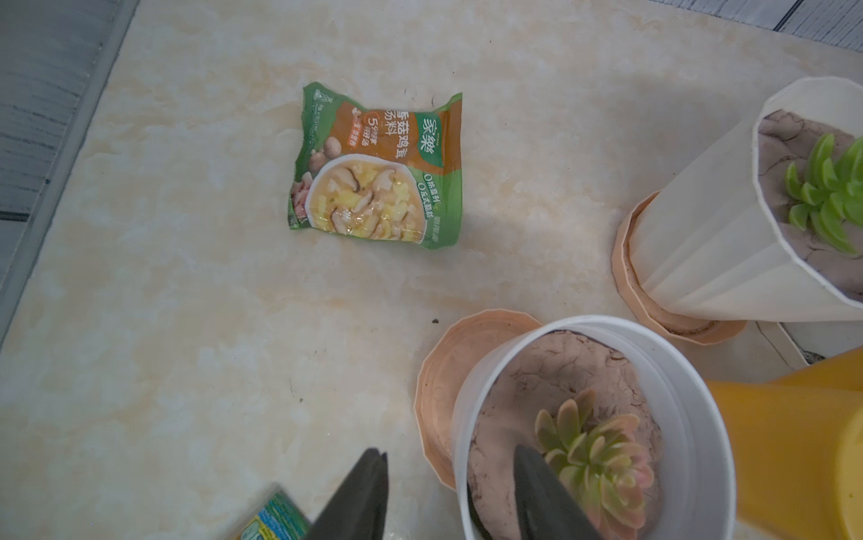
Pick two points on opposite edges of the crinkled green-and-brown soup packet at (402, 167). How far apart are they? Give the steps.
Real span ~ 14.0 cm
Opposite edges: (297, 159), (461, 172)
Apparent span = sqrt((461 - 297)**2 + (172 - 159)**2) = 165 px
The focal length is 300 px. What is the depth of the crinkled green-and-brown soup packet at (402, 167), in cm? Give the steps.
Distance = focal length * real span / apparent span = 300 * 14.0 / 165 = 25.5 cm
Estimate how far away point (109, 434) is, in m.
0.215
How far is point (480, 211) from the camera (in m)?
0.279
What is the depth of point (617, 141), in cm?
31.1
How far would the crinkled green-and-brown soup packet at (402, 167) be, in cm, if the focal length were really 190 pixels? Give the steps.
Distance = focal length * real span / apparent span = 190 * 14.0 / 165 = 16.1 cm
